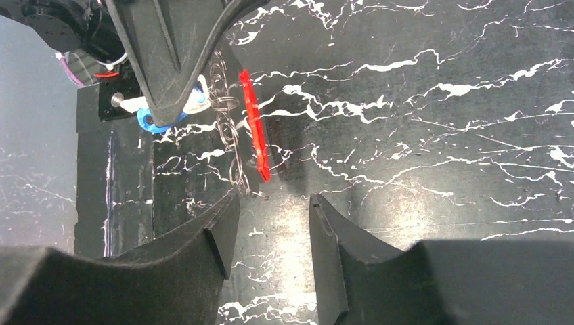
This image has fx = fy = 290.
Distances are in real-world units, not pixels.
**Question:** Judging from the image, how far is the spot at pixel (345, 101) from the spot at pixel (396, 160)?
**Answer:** About 0.079m

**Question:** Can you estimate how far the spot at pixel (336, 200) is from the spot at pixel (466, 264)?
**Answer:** About 0.266m

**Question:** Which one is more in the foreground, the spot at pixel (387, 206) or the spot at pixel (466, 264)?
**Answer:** The spot at pixel (466, 264)

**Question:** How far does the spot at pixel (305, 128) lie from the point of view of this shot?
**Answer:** About 0.314m

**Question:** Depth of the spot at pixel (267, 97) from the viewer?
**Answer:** About 0.331m

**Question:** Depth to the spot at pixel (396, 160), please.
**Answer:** About 0.285m

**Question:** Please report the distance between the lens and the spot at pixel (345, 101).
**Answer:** About 0.306m

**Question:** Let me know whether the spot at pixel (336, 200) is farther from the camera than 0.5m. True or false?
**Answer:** False

